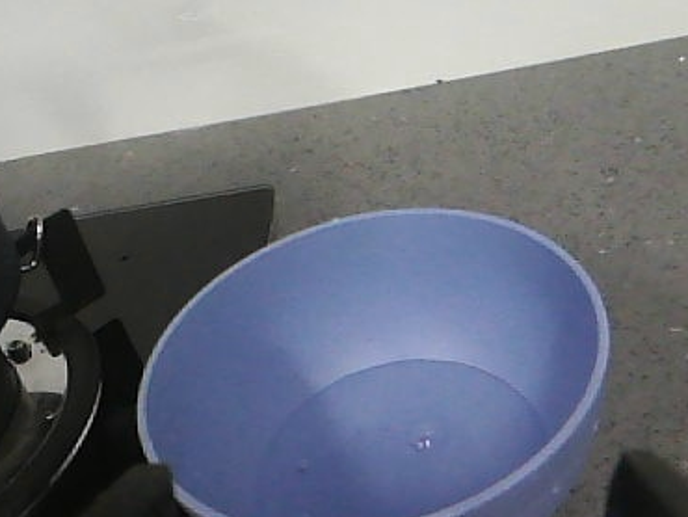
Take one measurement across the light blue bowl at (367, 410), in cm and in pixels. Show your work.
Actual size ≈ 14.0 cm
Edge pixels: (140, 404), (599, 404)
Size in the image = 599 - 140 = 459 px
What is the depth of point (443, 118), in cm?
55.0
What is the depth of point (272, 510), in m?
0.32
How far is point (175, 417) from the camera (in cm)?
29.7
